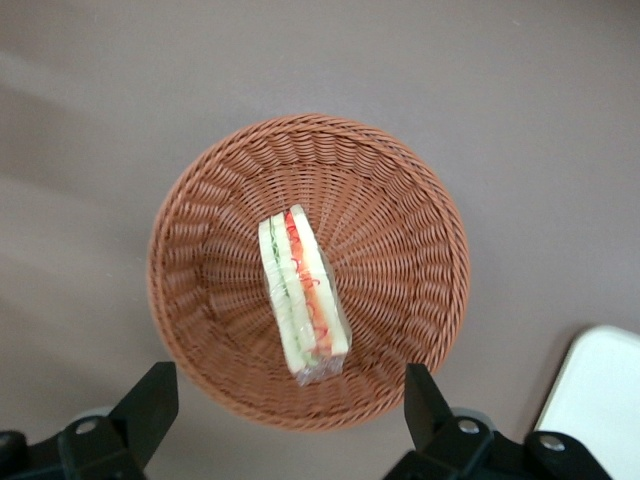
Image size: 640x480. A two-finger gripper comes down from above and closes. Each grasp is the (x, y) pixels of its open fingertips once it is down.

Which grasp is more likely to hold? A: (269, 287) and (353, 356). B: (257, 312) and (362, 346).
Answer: B

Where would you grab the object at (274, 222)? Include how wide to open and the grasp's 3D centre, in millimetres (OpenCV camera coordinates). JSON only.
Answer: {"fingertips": [[268, 319], [344, 294]], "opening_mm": 64, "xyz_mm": [-13, 49, 311]}

